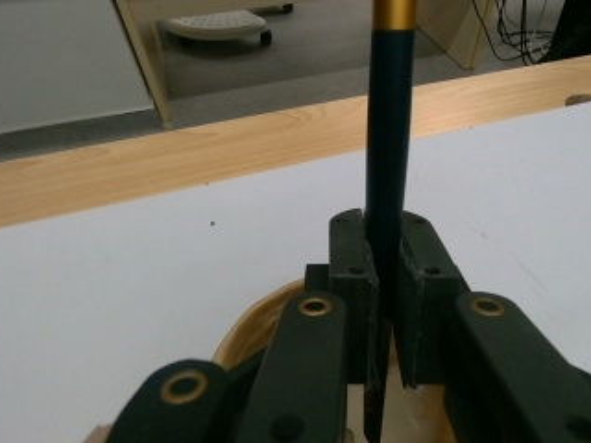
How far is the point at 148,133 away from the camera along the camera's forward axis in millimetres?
1304

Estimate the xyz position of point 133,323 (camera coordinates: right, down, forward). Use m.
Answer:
(-0.080, 0.051, 0.209)

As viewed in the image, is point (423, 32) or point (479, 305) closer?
point (479, 305)

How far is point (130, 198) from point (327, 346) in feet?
0.88

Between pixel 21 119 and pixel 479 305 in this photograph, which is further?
pixel 21 119

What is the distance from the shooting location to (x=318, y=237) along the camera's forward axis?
0.779 feet

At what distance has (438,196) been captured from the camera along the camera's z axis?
252 mm

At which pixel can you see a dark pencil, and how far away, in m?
(386, 155), 0.082 m

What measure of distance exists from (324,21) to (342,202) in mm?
1824

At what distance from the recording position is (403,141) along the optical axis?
81mm

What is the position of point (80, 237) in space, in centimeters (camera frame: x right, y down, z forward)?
(-12.7, 0.9, 25.1)

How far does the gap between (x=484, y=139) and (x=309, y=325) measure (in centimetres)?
27.0

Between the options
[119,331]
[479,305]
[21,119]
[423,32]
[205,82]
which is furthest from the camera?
[423,32]

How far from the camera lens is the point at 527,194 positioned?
0.25m

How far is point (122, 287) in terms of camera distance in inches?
8.86

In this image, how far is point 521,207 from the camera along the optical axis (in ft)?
0.79

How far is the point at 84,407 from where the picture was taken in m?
0.18

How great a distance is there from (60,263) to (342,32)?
5.817ft
